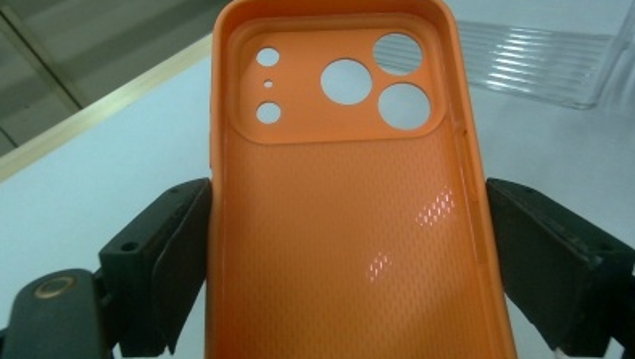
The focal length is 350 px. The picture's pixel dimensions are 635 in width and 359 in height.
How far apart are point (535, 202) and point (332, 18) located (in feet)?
0.24

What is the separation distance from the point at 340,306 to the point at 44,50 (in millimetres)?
1479

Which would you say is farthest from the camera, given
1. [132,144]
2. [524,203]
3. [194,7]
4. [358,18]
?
[194,7]

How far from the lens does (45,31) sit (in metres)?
1.13

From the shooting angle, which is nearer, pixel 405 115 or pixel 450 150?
pixel 450 150

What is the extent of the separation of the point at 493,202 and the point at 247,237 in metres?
0.06

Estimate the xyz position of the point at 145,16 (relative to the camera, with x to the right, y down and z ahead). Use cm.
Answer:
(-67.2, -63.7, 134.7)

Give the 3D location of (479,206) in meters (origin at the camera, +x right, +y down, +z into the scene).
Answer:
(0.040, 0.007, 0.087)

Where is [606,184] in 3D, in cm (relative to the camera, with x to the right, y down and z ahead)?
(15.3, 0.3, 18.6)

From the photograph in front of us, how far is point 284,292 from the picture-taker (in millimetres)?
87

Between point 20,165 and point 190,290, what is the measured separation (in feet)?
1.30

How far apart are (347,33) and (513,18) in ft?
0.84

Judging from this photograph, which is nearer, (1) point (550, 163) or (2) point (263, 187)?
(2) point (263, 187)

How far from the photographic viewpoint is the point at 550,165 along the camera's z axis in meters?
0.20

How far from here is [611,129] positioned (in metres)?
0.21

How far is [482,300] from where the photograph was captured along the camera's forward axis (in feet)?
0.28

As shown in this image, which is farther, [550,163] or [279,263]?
[550,163]

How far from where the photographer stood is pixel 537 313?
0.07 m

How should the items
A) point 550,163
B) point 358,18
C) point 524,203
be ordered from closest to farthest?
point 524,203, point 358,18, point 550,163

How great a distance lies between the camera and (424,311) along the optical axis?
0.282 ft

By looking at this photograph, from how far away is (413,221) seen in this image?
92mm

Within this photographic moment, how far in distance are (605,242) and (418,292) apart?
0.04 meters

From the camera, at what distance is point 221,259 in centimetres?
8.7
